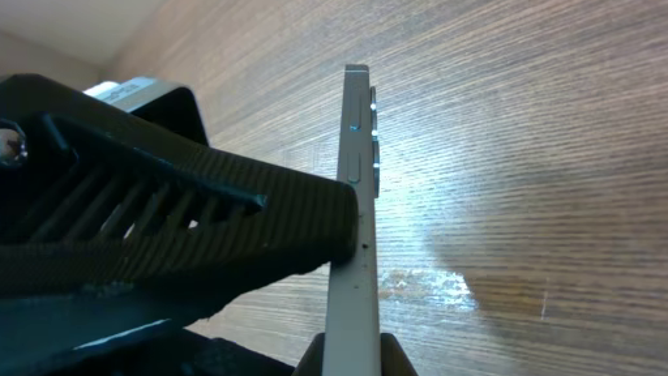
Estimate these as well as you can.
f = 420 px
Q: Is point x=449, y=291 further back in the scene than point x=94, y=115?
A: yes
Q: Is point x=154, y=46 further back in the scene than point x=432, y=337?
A: yes
Q: Is point x=388, y=213 further back in the scene than point x=590, y=210?
A: yes
Q: Point x=432, y=337 from point x=590, y=210, distance? Use cm. Round it. Number only.
A: 9
